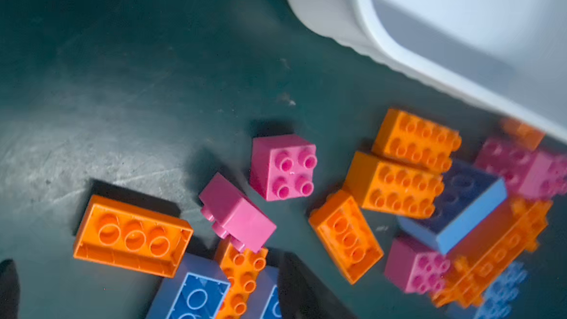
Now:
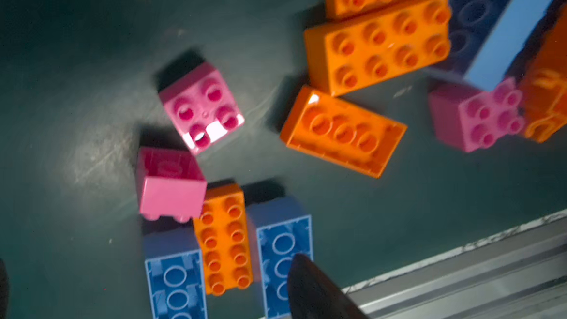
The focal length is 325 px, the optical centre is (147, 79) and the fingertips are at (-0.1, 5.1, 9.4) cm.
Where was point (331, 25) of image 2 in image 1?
[379, 157]
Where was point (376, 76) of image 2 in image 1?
[393, 208]
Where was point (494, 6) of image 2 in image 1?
[460, 199]
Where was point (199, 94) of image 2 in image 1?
[297, 155]
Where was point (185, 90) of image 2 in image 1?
[288, 147]
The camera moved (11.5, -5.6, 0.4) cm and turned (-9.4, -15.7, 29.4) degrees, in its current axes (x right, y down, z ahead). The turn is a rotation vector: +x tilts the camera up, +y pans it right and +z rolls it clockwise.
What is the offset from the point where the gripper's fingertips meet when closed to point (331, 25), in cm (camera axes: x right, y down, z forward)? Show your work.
Same point in image 1: (379, 157)
Lens distortion: small
Corrected for the turn = (379, 157) rotated by (9.4, 15.7, -29.4) degrees = (548, -69)
Disparity in x = 548 − 331 = 217 px
Pixels from centre = 548 − 147 = 401 px
Depth = (focal length × move right − pixels from centre × move ahead) / disparity = (325 × 11.5 − 401 × 0.4) / 217 = (3737.5 − 160.4) / 217 = 3577.1 / 217 = 16.5 cm
Right of the camera ≈ 9.4 cm
Down from the camera ≈ -2.6 cm
Offset = (right, down, depth) − fingertips = (9.4, -2.6, 16.5) − (-0.1, 5.1, 9.4) = (9.5, -7.7, 7.1) cm
Would closing now pinch that exact spot? no
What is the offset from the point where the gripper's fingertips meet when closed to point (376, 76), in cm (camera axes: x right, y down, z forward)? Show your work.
Same point in image 1: (393, 208)
Lens distortion: small
Corrected for the turn = (393, 208) rotated by (9.4, 15.7, -29.4) degrees = (597, -20)
Disparity in x = 597 − 376 = 221 px
Pixels from centre = 597 − 147 = 450 px
Depth = (focal length × move right − pixels from centre × move ahead) / disparity = (325 × 11.5 − 450 × 0.4) / 221 = (3737.5 − 180) / 221 = 3557.5 / 221 = 16.1 cm
Right of the camera = (x − centre x) × depth / focal length = (376 − 147) × 16.1 / 325 = 11.3 cm
Down from the camera = (y − centre y) × depth / focal length = (76 − 79) × 16.1 / 325 = -0.1 cm
Offset = (right, down, depth) − fingertips = (11.3, -0.1, 16.1) − (-0.1, 5.1, 9.4) = (11.4, -5.2, 6.7) cm
Would closing now pinch that exact spot? no
